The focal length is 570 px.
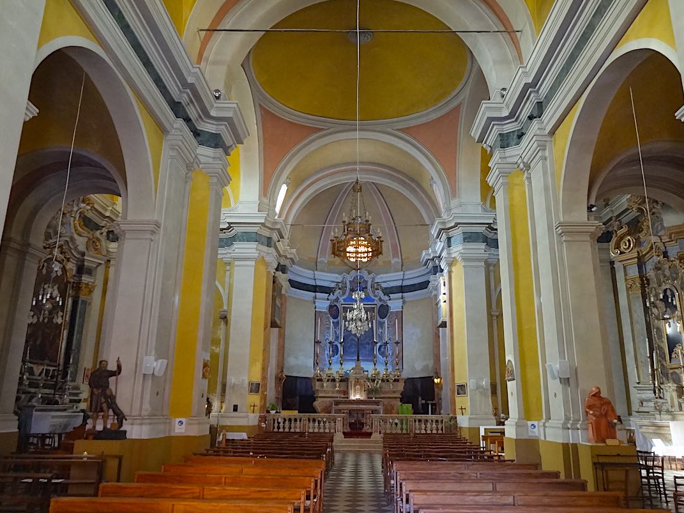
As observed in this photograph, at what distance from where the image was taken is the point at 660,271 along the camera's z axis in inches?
480

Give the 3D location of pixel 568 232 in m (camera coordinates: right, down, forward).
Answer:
(3.06, -0.32, 7.61)

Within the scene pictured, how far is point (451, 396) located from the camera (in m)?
15.8

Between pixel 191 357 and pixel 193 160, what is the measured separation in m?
3.10

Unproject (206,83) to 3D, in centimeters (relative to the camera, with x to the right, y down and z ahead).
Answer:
(-214, -274, 900)

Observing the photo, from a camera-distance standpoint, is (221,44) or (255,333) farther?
(255,333)

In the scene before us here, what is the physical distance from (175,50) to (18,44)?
151 inches

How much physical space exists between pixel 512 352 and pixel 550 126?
3.50 meters

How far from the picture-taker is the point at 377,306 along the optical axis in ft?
77.1

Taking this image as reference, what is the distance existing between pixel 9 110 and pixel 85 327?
10.2 metres

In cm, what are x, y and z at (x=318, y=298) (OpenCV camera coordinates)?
(-97, 174, 2368)

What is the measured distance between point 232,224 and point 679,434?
1127cm

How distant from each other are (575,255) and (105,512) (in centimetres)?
622

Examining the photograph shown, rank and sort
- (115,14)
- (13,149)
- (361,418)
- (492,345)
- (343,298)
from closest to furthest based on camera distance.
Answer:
(13,149), (115,14), (492,345), (361,418), (343,298)

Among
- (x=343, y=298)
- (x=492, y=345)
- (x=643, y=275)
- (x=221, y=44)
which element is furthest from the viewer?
(x=343, y=298)

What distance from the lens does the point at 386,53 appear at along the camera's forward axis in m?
14.4

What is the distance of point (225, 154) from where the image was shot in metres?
9.99

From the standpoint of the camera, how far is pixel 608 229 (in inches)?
537

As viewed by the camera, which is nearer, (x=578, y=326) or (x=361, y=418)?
(x=578, y=326)

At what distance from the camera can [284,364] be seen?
869 inches

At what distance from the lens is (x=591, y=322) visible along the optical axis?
286 inches

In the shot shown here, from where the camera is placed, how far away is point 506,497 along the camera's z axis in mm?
4275
